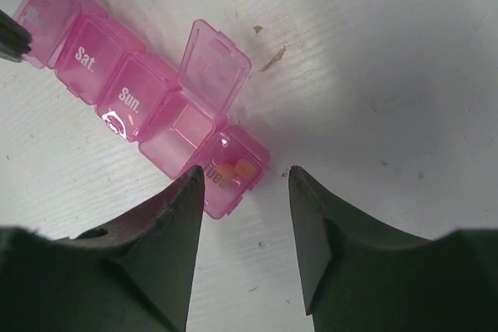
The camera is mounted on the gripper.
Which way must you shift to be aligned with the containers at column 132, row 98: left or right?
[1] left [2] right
1
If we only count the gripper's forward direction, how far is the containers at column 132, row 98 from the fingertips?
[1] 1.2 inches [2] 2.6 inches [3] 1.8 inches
1
